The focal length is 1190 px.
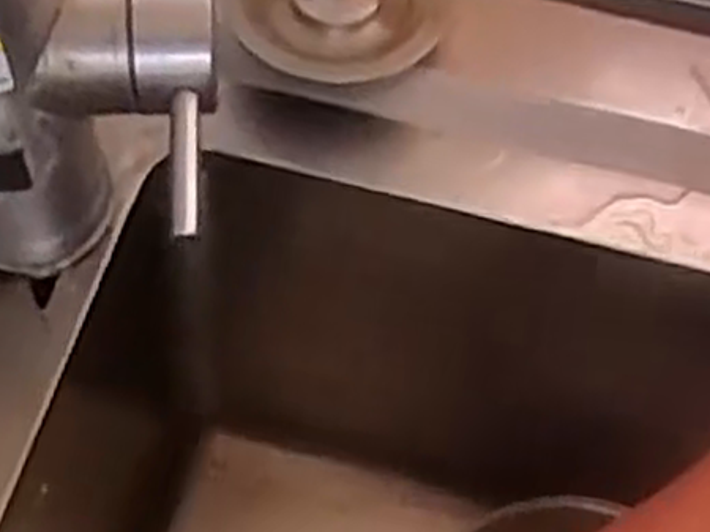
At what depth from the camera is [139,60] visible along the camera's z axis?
1.141 feet

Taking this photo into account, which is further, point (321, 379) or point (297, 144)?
point (321, 379)

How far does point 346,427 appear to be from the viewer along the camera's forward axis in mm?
653

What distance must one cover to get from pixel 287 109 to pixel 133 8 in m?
0.13

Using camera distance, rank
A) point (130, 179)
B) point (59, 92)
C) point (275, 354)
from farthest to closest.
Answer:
point (275, 354), point (130, 179), point (59, 92)

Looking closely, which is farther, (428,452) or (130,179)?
(428,452)

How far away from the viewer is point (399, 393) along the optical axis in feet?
2.12

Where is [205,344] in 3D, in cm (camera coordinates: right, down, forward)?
(-7.9, 4.2, 63.0)

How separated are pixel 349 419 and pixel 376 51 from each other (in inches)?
9.95

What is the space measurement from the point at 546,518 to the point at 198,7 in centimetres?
33.0

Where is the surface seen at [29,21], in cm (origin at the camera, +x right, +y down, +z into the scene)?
(-9.0, -6.7, 33.1)

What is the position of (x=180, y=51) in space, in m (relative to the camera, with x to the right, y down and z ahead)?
(-0.050, -0.061, 0.349)

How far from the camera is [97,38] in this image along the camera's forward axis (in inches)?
13.51

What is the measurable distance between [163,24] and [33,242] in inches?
3.80

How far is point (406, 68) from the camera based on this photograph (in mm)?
466

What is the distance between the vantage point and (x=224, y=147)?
0.46 m

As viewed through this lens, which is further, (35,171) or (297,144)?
(297,144)

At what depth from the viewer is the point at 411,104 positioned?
1.540 feet

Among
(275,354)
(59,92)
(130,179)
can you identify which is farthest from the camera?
(275,354)

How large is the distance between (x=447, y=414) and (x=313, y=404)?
0.242 ft

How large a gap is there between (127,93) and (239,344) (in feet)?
0.97

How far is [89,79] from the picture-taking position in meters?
0.35

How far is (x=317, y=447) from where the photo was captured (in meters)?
0.66
